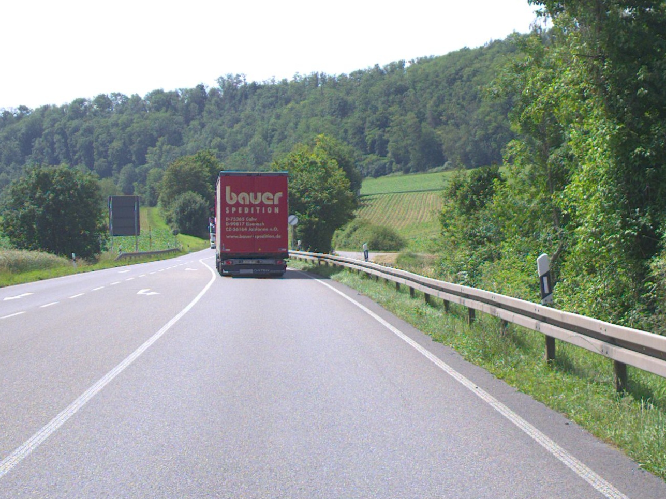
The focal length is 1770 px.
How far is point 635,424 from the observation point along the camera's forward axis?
1456 cm

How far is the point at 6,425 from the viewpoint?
14.2 metres

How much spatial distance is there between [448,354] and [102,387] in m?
6.47

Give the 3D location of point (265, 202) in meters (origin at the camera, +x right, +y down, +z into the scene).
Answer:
(-2.47, -1.69, 65.17)

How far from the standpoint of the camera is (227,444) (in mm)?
13001

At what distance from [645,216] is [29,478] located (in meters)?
20.9

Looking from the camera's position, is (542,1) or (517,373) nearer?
(517,373)

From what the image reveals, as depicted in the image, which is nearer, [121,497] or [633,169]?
[121,497]

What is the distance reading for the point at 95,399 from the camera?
1657cm

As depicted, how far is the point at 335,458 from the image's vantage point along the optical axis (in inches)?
485

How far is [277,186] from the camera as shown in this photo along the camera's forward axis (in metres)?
65.2

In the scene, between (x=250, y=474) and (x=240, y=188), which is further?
(x=240, y=188)

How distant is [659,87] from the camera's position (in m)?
30.3

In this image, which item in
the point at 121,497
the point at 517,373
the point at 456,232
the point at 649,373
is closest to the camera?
the point at 121,497

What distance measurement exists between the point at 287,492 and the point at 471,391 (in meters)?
7.09

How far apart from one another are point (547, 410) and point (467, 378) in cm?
350

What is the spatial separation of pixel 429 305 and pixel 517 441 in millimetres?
22004

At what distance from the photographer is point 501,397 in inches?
670

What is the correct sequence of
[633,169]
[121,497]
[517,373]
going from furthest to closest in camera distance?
[633,169] > [517,373] > [121,497]

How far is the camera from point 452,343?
25.7m

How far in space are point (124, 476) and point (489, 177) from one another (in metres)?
50.7

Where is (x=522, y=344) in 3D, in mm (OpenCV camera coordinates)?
(2382, 1184, 22299)

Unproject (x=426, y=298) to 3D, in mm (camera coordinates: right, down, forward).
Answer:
(2049, 1065, 38852)
